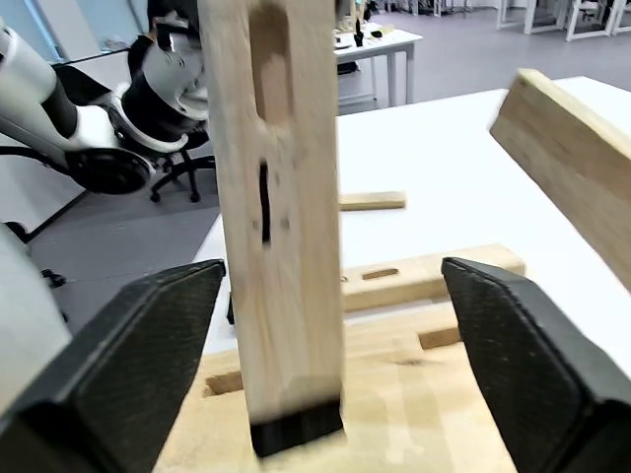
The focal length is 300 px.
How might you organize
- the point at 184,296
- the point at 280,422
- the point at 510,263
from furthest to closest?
the point at 510,263, the point at 280,422, the point at 184,296

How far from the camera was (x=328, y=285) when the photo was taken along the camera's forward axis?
0.313ft

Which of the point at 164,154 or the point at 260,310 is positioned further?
the point at 164,154

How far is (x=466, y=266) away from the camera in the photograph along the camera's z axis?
8.9 centimetres

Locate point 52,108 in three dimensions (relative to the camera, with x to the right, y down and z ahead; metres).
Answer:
(-0.233, -0.121, 0.252)

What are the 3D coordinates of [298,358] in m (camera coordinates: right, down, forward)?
(-0.009, 0.035, 0.097)

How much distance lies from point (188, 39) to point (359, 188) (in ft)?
0.85

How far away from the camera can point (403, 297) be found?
0.24 metres

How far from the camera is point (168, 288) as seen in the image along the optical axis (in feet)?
0.23

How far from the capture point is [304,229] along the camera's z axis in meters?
0.09

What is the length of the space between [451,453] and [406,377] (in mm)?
41

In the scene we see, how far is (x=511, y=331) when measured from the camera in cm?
6.4

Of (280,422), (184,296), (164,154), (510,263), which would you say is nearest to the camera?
(184,296)

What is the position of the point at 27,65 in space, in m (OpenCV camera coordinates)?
(-0.233, -0.144, 0.226)

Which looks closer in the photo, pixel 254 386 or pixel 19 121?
pixel 254 386

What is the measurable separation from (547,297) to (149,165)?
1.159 feet

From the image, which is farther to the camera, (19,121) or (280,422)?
(19,121)

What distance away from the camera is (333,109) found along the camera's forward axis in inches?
3.52

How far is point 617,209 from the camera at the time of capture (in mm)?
97

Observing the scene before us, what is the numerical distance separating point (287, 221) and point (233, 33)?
0.172ft

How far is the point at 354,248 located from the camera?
31.8 centimetres
